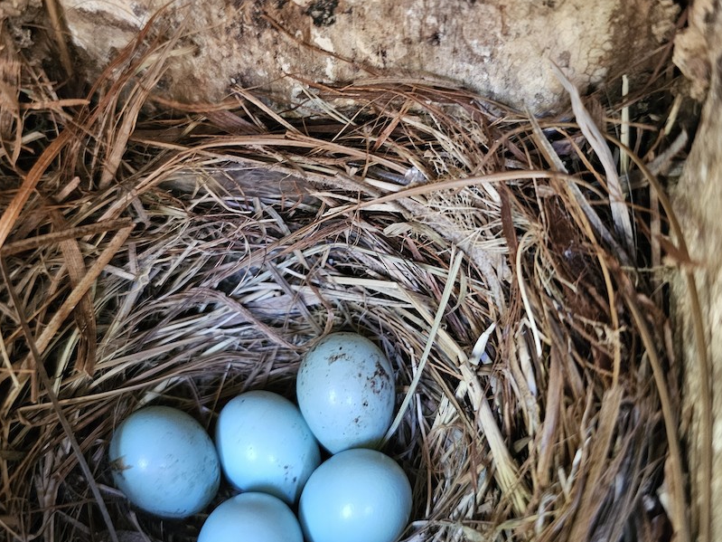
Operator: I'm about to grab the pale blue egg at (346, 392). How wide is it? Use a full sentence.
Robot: The width of the pale blue egg at (346, 392) is 1.7 centimeters.
